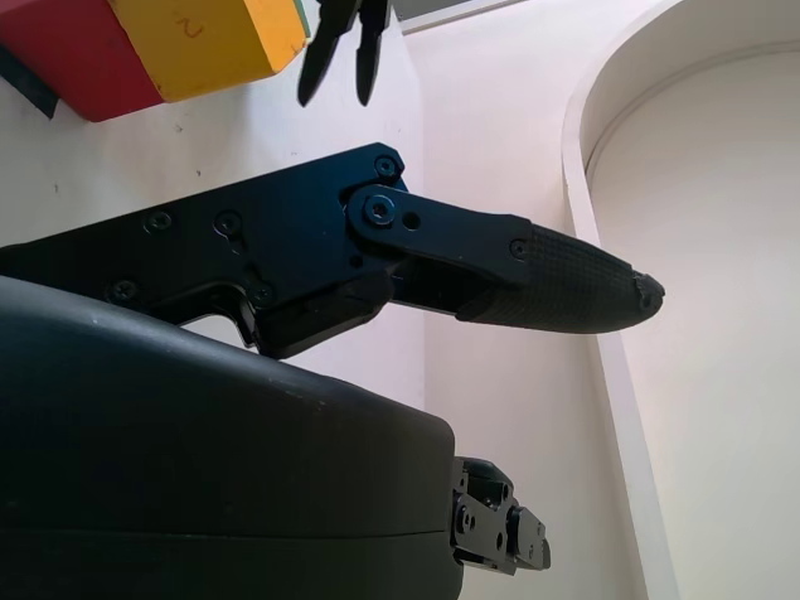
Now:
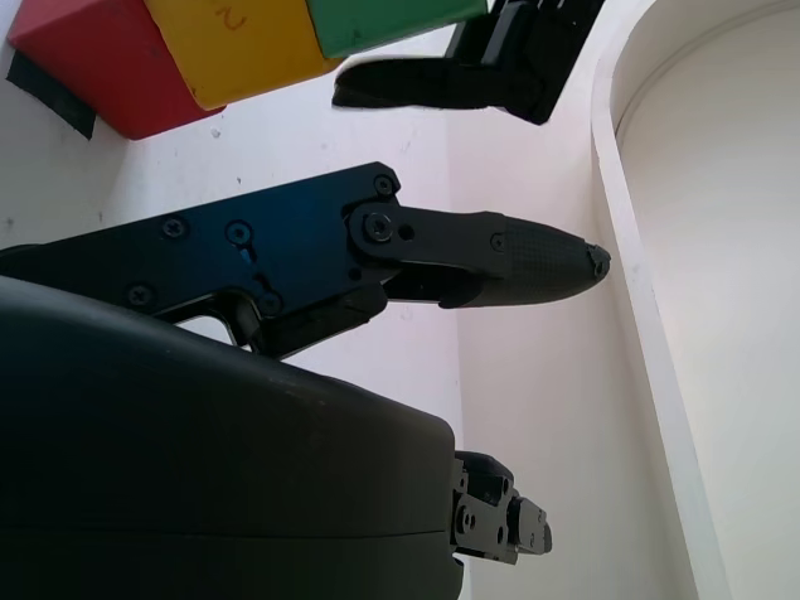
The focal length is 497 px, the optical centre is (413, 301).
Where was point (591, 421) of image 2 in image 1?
[555, 439]
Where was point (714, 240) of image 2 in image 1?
[677, 267]
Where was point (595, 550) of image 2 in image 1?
[555, 567]
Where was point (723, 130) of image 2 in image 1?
[687, 164]
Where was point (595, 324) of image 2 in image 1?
[561, 344]
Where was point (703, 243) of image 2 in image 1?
[667, 270]
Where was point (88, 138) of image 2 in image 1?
[49, 117]
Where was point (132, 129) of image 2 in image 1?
[94, 113]
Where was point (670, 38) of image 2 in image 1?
[639, 77]
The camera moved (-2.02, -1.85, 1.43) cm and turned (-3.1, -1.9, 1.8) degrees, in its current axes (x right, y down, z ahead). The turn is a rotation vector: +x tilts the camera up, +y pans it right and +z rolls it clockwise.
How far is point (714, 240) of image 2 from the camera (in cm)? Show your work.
In image 1: (677, 267)
Lens distortion: small
With the camera's turn undone = (677, 267) rotated by (3.1, 1.9, -1.8) degrees = (698, 230)
Parallax in x = 698 − 714 = -16 px
Pixels from centre = 698 − 413 = 285 px
Depth = (focal length × move right − pixels from centre × move ahead) / parallax = (497 × (-2.02) − 285 × 1.43) / (-16) = (-1003.94 − 407.55) / (-16) = -1411.49 / (-16) = 88.2 cm
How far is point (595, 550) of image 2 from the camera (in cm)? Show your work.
In image 1: (555, 567)
Lens distortion: small
With the camera's turn undone = (555, 567) rotated by (3.1, 1.9, -1.8) degrees = (577, 531)
Parallax in y = 531 − 550 = -19 px
Pixels from centre = 531 − 301 = 230 px
Depth = (focal length × move down − pixels from centre × move ahead) / parallax = (497 × (-1.85) − 230 × 1.43) / (-19) = (-919.45 − 328.9) / (-19) = -1248.35 / (-19) = 65.7 cm
